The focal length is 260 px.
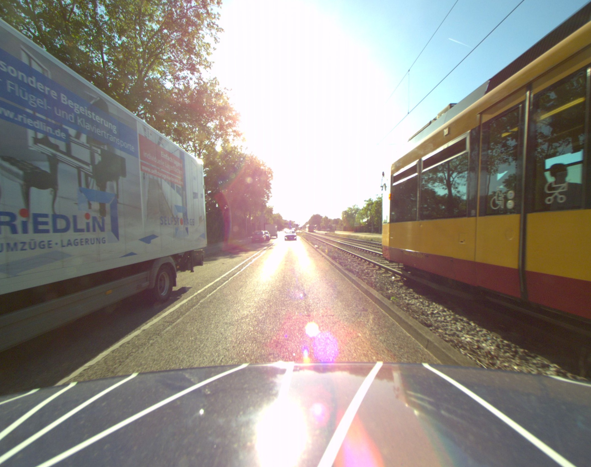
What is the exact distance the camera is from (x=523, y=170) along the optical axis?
3.05 meters

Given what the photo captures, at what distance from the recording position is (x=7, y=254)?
2.53 meters

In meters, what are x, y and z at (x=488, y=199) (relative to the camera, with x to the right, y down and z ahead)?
(2.64, -0.46, 3.62)

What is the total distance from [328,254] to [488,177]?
38.6 ft

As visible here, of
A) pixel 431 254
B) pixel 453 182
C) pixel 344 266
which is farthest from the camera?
pixel 344 266

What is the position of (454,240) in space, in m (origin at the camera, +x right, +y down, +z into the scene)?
(2.58, 0.11, 4.30)

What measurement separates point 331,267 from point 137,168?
793 centimetres

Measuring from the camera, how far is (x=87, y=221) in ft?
11.8

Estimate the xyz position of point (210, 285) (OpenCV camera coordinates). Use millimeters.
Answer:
(-2673, 1616, 8109)

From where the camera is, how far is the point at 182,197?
6692 millimetres

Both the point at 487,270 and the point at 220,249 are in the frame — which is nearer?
the point at 487,270

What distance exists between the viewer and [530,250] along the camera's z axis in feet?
9.60

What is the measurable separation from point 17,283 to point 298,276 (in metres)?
7.10

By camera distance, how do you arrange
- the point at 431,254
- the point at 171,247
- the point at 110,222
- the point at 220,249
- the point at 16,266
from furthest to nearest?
the point at 220,249 → the point at 171,247 → the point at 431,254 → the point at 110,222 → the point at 16,266

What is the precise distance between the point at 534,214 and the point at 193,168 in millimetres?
7545

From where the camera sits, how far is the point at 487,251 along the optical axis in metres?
3.59

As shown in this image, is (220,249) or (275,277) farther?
(220,249)

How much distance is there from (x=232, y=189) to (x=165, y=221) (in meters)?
35.6

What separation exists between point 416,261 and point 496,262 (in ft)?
7.47

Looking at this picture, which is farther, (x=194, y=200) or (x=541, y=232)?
(x=194, y=200)

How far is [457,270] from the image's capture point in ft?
13.7

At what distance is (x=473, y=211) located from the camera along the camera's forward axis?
12.4 ft

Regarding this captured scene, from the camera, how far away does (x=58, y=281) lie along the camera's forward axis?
308cm
